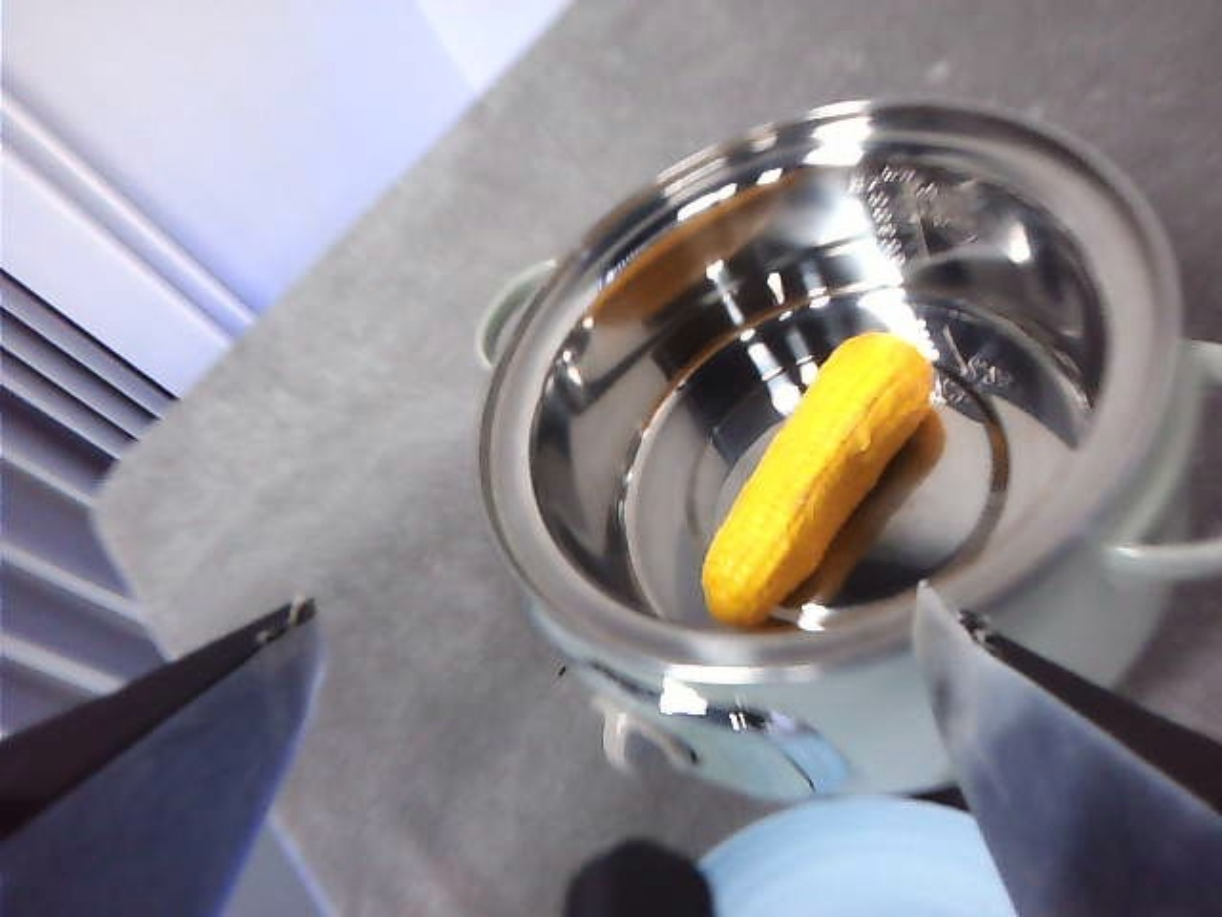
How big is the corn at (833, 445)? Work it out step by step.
True span ≈ 12.9 cm
Opposite edges: (714, 614), (907, 343)
Span in the image = √((907 − 714)² + (614 − 343)²) = 333 px
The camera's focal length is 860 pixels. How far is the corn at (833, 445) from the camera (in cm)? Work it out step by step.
Depth = focal length × true span ÷ span in the image = 860 × 12.9 ÷ 333 = 33.3 cm
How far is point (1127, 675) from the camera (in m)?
0.32
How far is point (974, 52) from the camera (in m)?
0.55
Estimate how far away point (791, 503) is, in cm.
31.9
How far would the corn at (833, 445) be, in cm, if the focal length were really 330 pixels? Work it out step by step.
Depth = focal length × true span ÷ span in the image = 330 × 12.9 ÷ 333 = 12.8 cm
